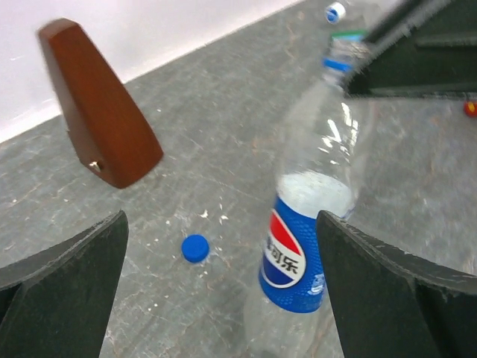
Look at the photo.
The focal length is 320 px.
### Which direction in the picture, left or right, would the bottle at (329, 121) travel if it were pushed directly toward the gripper?
Left.

### If I want a cropped picture showing the bottle at (329, 121) without the blue cap at (196, 247), should I cut from the right or left side?
Left.

